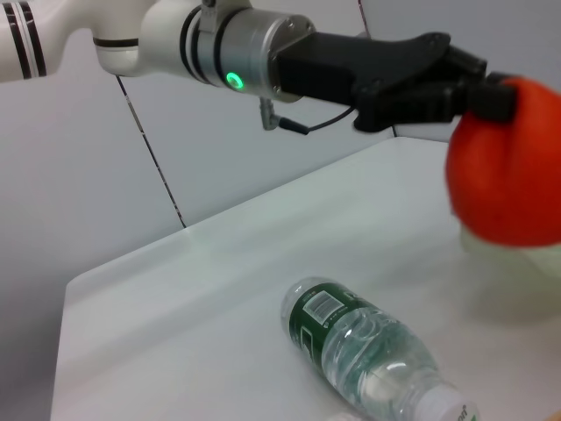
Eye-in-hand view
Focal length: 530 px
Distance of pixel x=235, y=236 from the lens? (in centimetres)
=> 74.5 cm
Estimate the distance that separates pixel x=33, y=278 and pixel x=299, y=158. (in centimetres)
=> 45.8 cm
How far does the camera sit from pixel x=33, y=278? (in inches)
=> 31.3 in
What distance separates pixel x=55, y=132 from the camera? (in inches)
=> 30.2 in
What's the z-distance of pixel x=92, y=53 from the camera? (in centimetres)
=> 76.6 cm
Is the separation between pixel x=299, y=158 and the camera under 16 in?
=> no
